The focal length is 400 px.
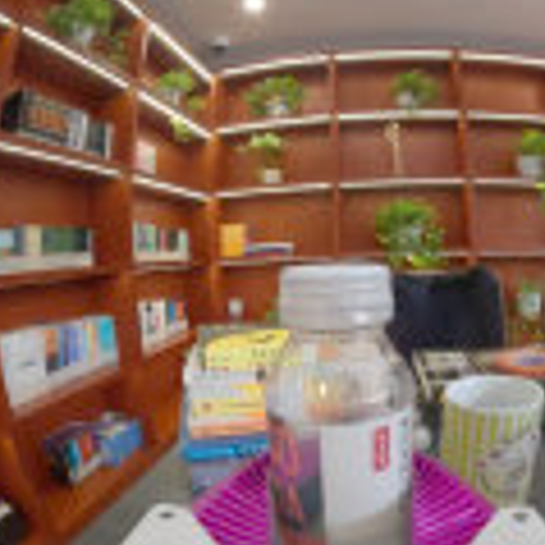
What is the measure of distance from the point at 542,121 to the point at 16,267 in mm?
2895

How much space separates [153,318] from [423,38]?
2449mm

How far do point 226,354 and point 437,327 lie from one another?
0.738 metres

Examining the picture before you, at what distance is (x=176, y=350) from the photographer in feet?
8.452

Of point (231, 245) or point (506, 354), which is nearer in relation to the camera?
point (506, 354)

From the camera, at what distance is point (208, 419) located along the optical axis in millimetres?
352

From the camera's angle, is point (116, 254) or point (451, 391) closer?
point (451, 391)

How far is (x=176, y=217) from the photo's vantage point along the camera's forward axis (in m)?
2.621

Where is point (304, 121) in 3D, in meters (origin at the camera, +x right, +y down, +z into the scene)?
(0.177, -0.962, 2.420)

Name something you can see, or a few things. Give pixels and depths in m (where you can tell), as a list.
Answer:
- pale cup [492,437]: 0.214 m
- clear plastic water bottle [336,446]

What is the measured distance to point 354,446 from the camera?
10.2 centimetres

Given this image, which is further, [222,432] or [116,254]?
[116,254]

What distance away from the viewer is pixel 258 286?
2.766 metres

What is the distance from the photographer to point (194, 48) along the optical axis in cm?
241.6

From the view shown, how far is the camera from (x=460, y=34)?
2.071 meters

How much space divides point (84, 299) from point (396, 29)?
2.395m

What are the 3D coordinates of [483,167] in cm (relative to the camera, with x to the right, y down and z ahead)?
(131.3, -69.5, 223.6)

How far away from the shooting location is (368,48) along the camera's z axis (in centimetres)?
240.3
